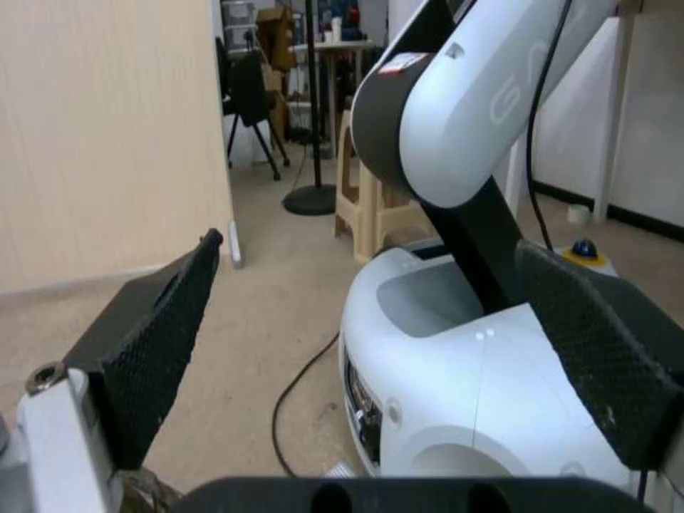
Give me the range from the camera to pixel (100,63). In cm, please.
111.3
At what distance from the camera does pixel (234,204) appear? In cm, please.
192.6
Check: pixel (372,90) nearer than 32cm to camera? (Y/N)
N
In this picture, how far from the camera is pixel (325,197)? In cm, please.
187.6
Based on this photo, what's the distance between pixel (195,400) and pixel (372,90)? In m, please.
0.627
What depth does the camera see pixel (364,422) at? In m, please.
0.563
